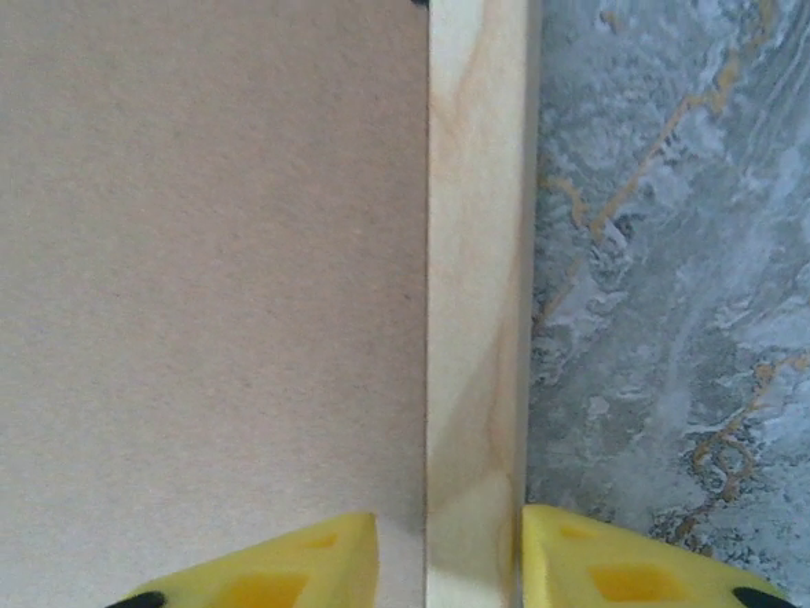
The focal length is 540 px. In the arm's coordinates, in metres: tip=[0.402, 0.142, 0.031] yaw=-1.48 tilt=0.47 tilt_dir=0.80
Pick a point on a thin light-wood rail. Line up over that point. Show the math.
Thin light-wood rail: at (475, 275)
Going straight down, the gripper lands at: (448, 534)
Offset right in the image ≈ 0.006 m
Offset up in the image ≈ 0.045 m
Image right, in the arm's axes = (cos(yaw), sin(yaw)) = (cos(-1.48), sin(-1.48)) = (0.091, -0.996)
Image up, in the arm's axes = (-sin(yaw), cos(yaw)) = (0.996, 0.091)
Move = offset right × image right + offset up × image up = 0.006 × (0.091, -0.996) + 0.045 × (0.996, 0.091) = (0.045, -0.002) m
Goal = tip + move = (0.402, 0.142) + (0.045, -0.002) = (0.447, 0.140) m
Distance to move = √(0.045² + (-0.002)²) = 0.045 m
Lined up already (within 0.02 m)? 0.045 ≥ 0.02, so no
